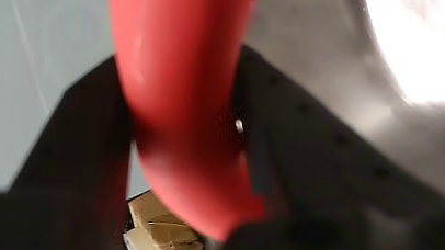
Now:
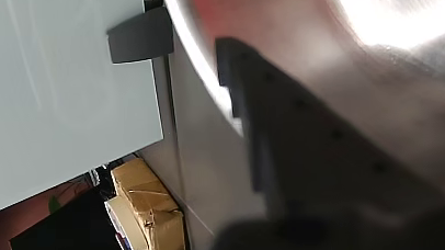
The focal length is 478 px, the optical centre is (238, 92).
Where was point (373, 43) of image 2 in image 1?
[410, 89]
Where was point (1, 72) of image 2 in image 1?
[21, 110]
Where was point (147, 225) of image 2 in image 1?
out of view
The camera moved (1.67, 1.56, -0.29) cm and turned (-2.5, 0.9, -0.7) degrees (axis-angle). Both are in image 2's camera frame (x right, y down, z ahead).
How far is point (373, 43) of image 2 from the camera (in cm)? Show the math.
Same point in image 1: (410, 89)
Lens distortion: too large to triangulate
Depth ≈ 24.7 cm
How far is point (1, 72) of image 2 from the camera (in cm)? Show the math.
Same point in image 1: (21, 110)
Lens distortion: too large to triangulate
Depth ≈ 41.3 cm
